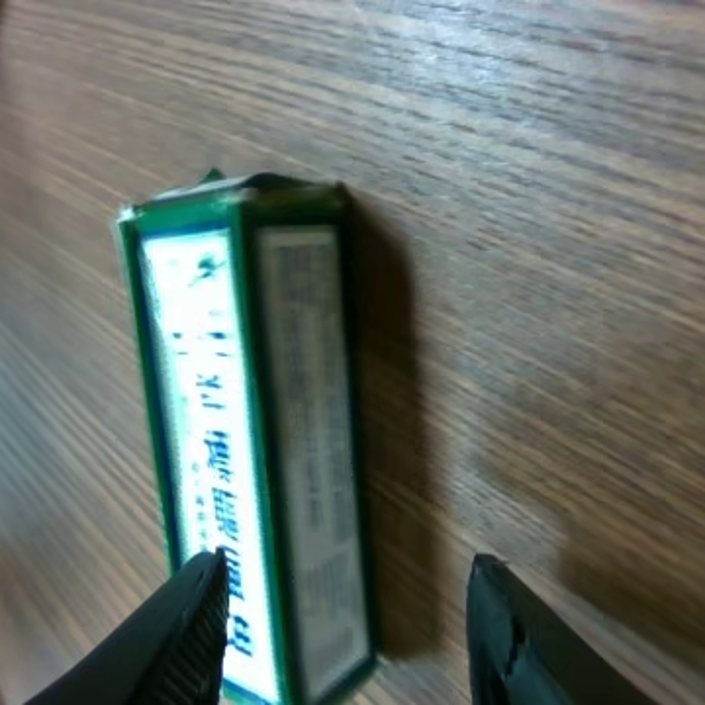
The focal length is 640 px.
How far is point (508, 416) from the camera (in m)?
0.100
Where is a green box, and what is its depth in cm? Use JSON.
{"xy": [232, 243], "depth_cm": 9.7}
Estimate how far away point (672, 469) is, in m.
0.086
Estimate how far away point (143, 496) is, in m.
0.183
